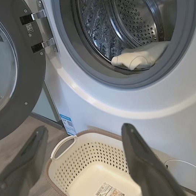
Prompt: Length of the straight line joining the spot at [172, 66] and the steel drum @ [130, 23]?
Response: ~0.383 meters

Prompt: Given the steel drum @ [130, 23] and the spot at [70, 57], return the one closer to the camera.
Response: the spot at [70, 57]

Prompt: Range to the spot at [32, 64]?
Response: ~0.460 meters

Prompt: How much distance separates the camera from the spot at [122, 60]?
Response: ~0.460 meters

Prompt: What is the direct line distance between the spot at [122, 60] and the spot at [70, 57]?
Response: ~0.138 meters

Prompt: Compared with the spot at [164, 152], is the spot at [172, 66] closer to the camera?
Response: yes

Prompt: what is distance between the spot at [32, 64] and the spot at [105, 175]
Response: ~0.410 meters

